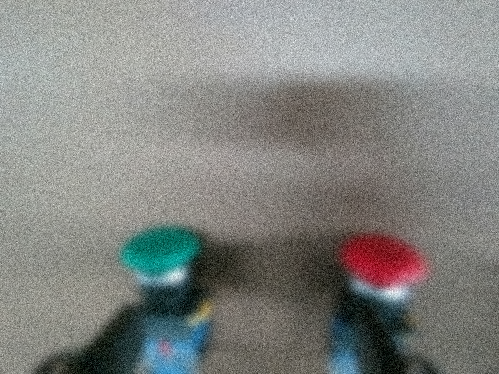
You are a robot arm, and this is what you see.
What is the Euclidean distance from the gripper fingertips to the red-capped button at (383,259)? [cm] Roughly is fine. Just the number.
6
